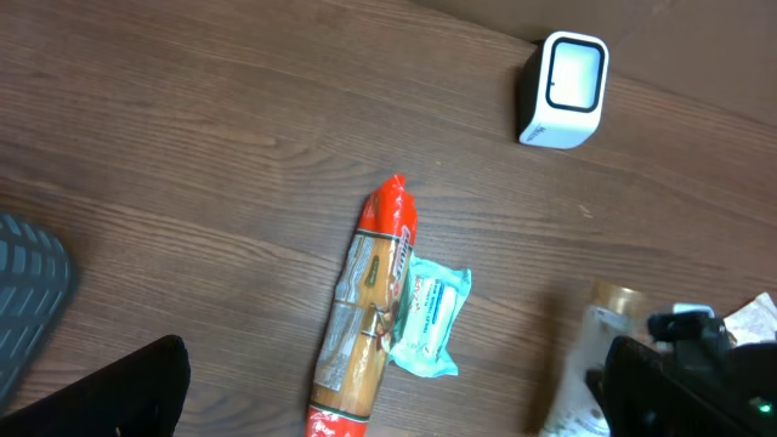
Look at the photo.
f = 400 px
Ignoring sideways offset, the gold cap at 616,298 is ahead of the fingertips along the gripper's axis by 241 millimeters.
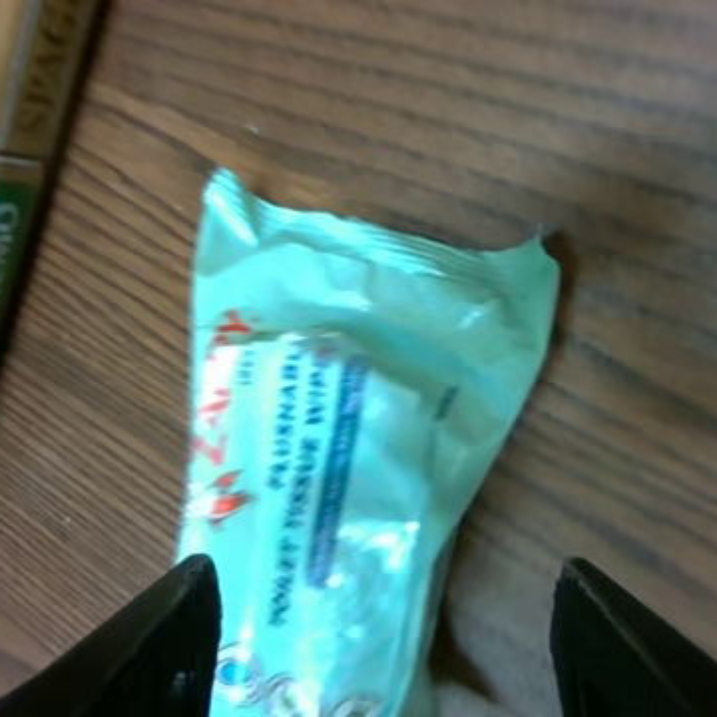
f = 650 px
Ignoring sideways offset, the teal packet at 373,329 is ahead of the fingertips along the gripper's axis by 48 millimeters.
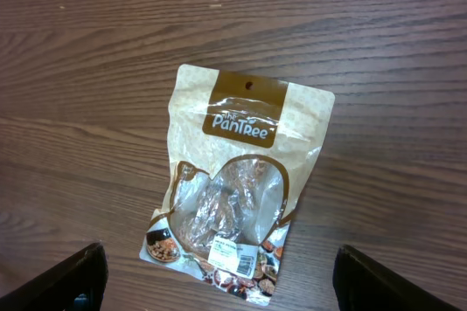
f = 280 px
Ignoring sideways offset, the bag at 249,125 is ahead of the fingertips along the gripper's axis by 187 millimeters.
